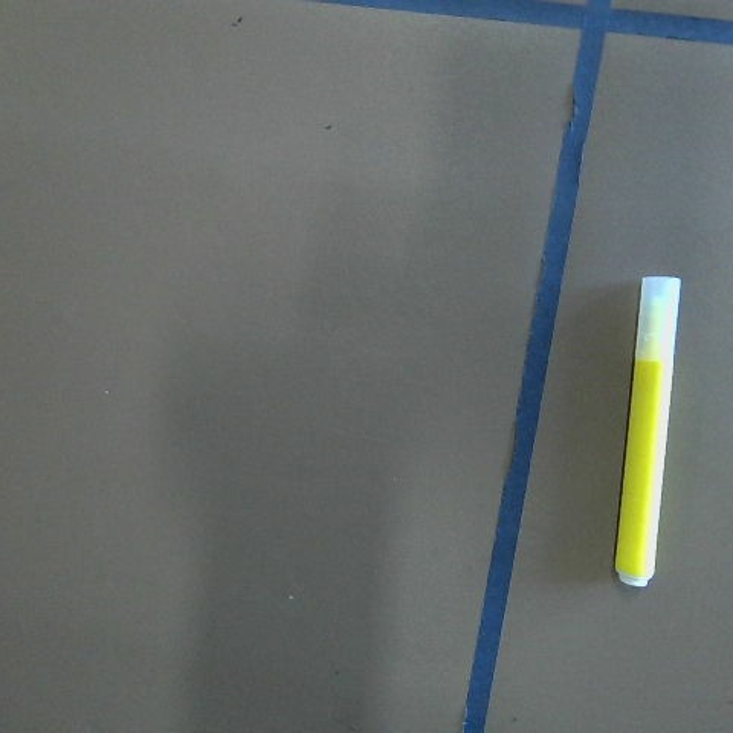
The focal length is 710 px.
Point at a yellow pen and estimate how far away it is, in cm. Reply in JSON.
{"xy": [658, 290], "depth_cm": 29.8}
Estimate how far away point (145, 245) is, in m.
0.334
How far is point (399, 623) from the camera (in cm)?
32.6
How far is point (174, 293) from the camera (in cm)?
33.4
